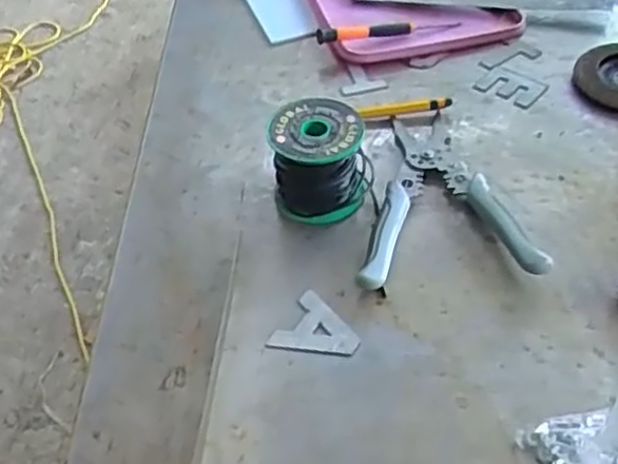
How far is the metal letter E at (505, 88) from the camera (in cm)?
67.6
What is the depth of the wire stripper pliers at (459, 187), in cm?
57.3
